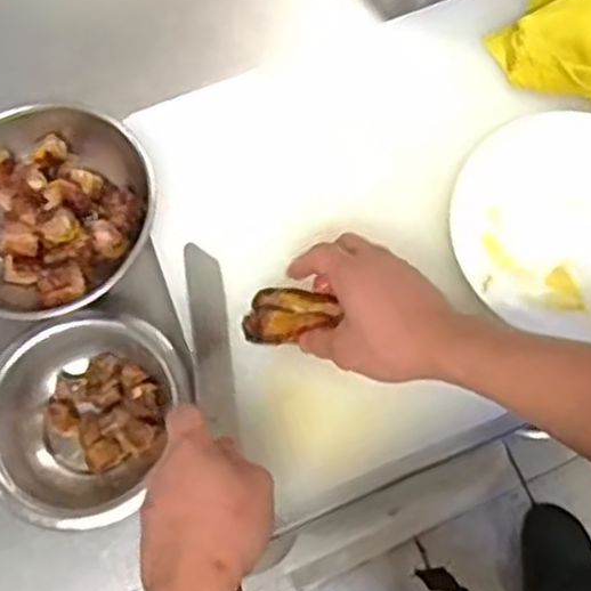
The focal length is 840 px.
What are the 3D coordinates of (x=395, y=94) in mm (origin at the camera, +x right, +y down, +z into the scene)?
(85, -172, 705)

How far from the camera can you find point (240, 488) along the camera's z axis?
52.1 centimetres

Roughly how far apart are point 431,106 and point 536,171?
10.5cm

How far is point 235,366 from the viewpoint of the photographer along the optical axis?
25.64 inches

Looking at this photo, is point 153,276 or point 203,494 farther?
point 153,276

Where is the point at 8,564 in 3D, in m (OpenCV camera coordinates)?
(-0.212, 0.198, 0.674)

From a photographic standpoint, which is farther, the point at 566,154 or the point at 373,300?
the point at 566,154

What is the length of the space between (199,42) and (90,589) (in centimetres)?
46.4

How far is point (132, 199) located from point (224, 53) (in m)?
0.173

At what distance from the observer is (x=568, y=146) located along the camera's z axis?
0.661 metres

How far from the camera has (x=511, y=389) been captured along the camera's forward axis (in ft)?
1.647

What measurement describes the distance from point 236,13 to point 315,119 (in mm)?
157

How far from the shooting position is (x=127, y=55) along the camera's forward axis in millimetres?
784

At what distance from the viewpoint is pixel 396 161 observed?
677 mm

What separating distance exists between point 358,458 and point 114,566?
195 mm

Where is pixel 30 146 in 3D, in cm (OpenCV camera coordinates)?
(-21.7, -12.3, 70.6)

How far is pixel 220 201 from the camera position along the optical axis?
676mm

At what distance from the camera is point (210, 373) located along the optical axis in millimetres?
619

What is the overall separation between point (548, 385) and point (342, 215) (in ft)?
0.791

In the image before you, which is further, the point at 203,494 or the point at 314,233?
the point at 314,233

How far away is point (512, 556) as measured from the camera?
1374mm
